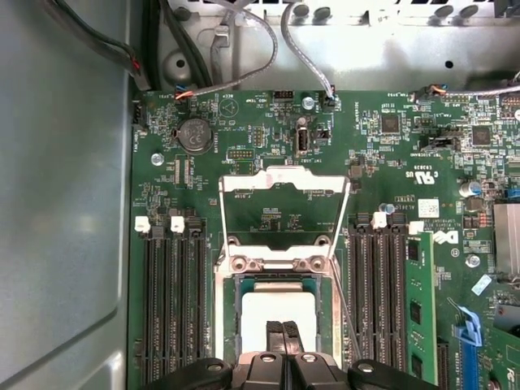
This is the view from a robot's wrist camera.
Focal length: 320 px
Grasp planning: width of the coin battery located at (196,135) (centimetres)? roughly 2.1 cm
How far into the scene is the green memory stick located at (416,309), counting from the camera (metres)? roughly 0.177 m
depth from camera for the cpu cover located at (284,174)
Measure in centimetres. roughly 14.2 cm
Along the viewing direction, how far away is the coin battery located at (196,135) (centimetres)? roughly 19.5 cm
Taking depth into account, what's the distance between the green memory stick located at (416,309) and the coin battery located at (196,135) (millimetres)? roughly 162 mm
